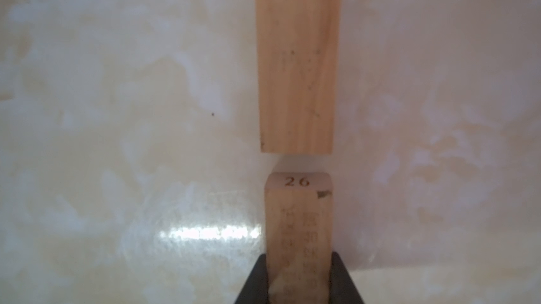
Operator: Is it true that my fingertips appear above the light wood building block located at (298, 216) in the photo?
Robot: no
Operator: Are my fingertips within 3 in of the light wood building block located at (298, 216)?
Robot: yes
